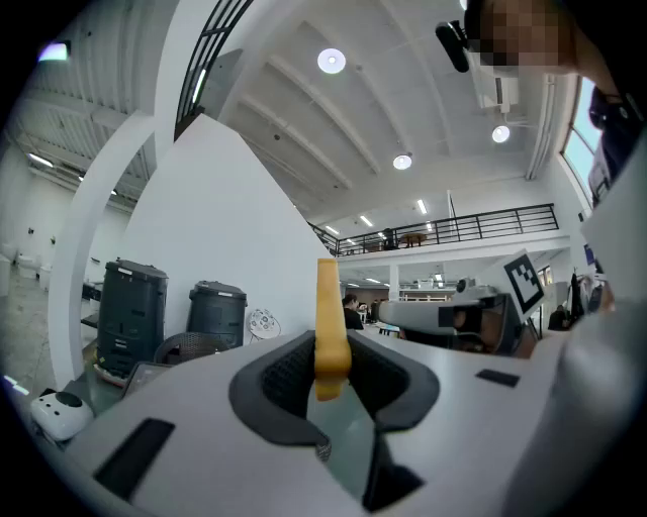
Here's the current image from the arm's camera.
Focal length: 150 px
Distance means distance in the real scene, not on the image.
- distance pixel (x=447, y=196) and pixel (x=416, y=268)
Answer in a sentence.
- The distance separating pixel (x=447, y=196) and pixel (x=416, y=268) is roughly 3.59 m.
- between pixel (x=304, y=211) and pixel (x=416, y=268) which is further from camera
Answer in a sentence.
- Between pixel (x=304, y=211) and pixel (x=416, y=268), the one lying at greater depth is pixel (x=304, y=211).
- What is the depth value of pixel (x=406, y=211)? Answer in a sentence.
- The camera sees pixel (x=406, y=211) at a depth of 6.77 m.
